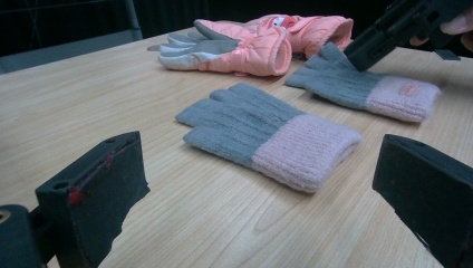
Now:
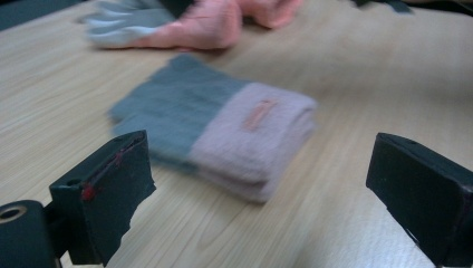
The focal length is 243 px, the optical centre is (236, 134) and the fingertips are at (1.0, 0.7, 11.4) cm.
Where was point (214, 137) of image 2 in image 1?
[273, 152]
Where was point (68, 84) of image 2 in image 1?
[140, 93]
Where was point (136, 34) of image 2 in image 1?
[200, 59]
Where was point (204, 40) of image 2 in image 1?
[261, 68]
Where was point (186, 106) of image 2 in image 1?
[246, 122]
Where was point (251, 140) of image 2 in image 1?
[305, 157]
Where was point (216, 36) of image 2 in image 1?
[272, 65]
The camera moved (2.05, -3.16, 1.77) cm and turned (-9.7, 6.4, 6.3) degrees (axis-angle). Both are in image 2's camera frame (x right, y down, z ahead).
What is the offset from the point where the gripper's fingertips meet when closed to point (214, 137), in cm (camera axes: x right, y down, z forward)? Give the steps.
Same point in image 1: (273, 152)
Lens distortion: small
Corrected for the turn = (273, 152) rotated by (9.7, -6.4, -6.3) degrees = (245, 108)
Parallax in x = 245 − 214 = 31 px
Pixels from centre = 245 − 236 = 9 px
Depth = (focal length × move right − pixels from centre × move ahead) / parallax = (243 × 2.05 − 9 × 1.77) / 31 = (498.15 − 15.93) / 31 = 482.22 / 31 = 15.6 cm
Right of the camera = (x − centre x) × depth / focal length = (214 − 236) × 15.6 / 243 = -1.4 cm
Down from the camera = (y − centre y) × depth / focal length = (137 − 134) × 15.6 / 243 = 0.2 cm
Offset = (right, down, depth) − fingertips = (-1.4, 0.2, 15.6) − (1.0, 0.7, 11.4) = (-2.4, -0.5, 4.2) cm
Between the fingers? no
